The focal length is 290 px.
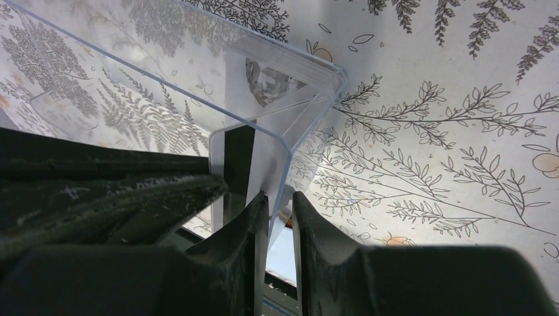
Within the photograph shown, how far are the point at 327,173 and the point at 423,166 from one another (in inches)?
2.31

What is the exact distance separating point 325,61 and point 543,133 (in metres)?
0.093

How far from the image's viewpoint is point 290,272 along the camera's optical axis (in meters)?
0.306

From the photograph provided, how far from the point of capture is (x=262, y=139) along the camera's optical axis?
0.444 feet

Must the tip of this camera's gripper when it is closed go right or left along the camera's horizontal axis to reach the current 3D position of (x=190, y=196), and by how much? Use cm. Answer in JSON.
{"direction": "left", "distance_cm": 3.3}

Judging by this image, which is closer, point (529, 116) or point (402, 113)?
point (529, 116)

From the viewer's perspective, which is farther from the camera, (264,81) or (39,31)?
(39,31)

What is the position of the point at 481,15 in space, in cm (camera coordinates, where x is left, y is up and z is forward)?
(-6.9, 5.1, 9.8)

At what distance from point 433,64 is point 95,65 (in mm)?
263

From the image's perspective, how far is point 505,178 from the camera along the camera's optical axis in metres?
0.129

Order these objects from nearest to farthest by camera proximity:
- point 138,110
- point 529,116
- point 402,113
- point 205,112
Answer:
point 529,116 < point 402,113 < point 205,112 < point 138,110

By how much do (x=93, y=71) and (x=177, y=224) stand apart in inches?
8.61

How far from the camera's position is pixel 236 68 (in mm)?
166

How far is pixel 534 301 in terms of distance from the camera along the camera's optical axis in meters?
0.030

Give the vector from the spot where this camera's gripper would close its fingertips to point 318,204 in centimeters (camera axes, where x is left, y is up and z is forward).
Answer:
(-2.8, -1.3, 6.0)

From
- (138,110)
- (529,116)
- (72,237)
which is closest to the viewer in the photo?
(72,237)

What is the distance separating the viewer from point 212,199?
0.115 m

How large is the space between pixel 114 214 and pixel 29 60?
0.342 meters

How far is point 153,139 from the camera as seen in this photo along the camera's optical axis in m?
0.276

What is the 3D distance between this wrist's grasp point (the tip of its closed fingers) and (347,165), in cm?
4.9

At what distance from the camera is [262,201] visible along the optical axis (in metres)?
0.130

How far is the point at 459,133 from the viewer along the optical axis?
0.127 m

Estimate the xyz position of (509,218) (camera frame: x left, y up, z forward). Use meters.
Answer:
(-0.113, -0.028, 0.140)

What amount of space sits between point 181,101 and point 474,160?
19.1 cm

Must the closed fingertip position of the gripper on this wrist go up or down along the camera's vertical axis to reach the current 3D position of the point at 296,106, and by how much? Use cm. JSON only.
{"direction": "up", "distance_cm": 4.5}

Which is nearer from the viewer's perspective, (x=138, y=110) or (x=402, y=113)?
(x=402, y=113)

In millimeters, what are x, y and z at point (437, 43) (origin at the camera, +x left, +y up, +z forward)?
(-60, 46, 110)
